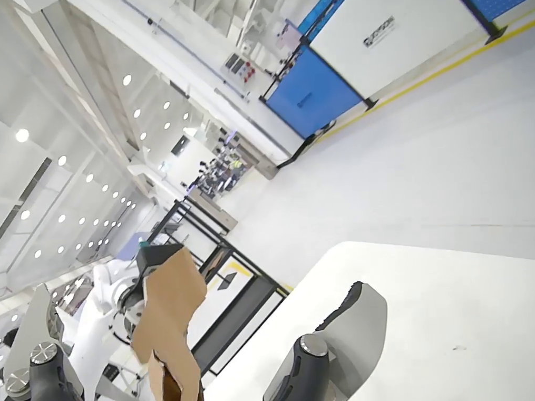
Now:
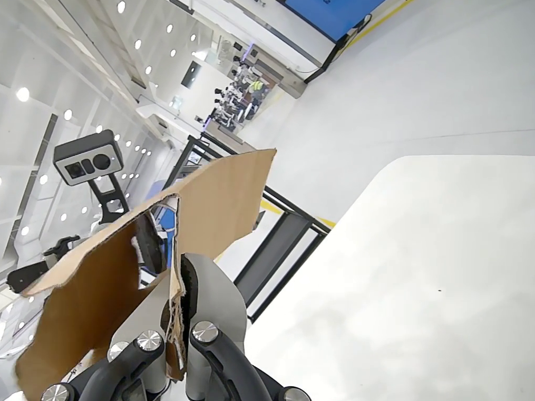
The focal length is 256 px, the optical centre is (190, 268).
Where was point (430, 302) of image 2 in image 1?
hidden
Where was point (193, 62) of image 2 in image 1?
[183, 136]
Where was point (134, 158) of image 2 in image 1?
[118, 208]
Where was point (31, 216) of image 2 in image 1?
[3, 249]
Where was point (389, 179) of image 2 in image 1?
[332, 259]
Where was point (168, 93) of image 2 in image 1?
[158, 157]
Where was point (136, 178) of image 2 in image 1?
[118, 226]
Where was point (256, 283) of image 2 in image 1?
[223, 339]
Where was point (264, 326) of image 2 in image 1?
[227, 378]
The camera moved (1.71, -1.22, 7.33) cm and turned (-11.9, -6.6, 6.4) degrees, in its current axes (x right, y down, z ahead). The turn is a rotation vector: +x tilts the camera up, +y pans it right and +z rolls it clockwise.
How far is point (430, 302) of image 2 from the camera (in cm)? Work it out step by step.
Match in image 1: hidden, so can't triangulate
Depth ≈ 29.4 cm
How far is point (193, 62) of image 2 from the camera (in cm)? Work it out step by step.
Match in image 1: (183, 136)
Lens distortion: too large to triangulate
Depth ≈ 535.8 cm
